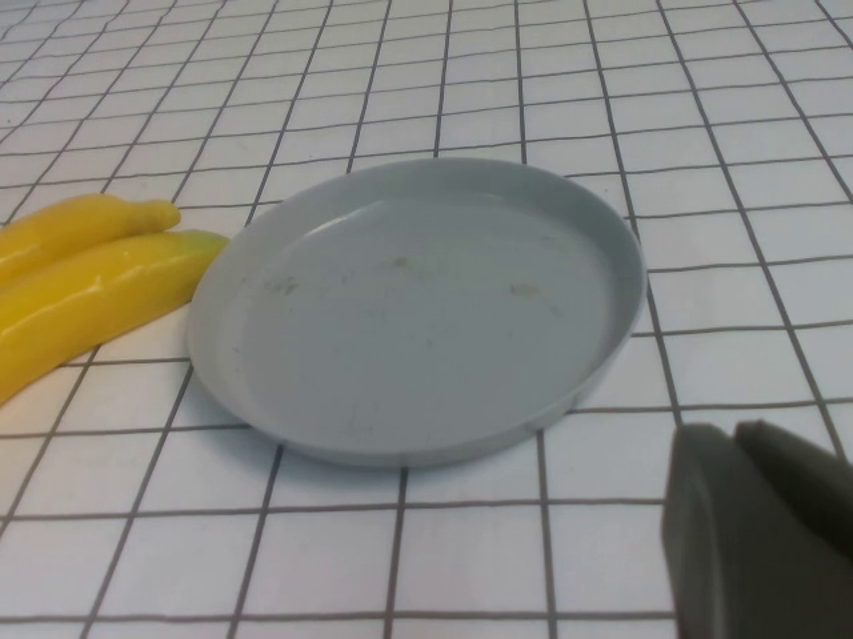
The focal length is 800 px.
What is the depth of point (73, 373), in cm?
34.0
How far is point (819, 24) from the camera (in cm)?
49.1
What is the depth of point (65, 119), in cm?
51.2
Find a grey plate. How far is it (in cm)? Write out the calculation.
Pixel: (416, 313)
Opposite edges: (191, 312), (639, 312)
Apparent size = 639 - 191 = 448 px
Physical size ~ 18.2 cm
Distance = focal length * physical size / apparent size = 800 * 18.2 / 448 = 32.5 cm
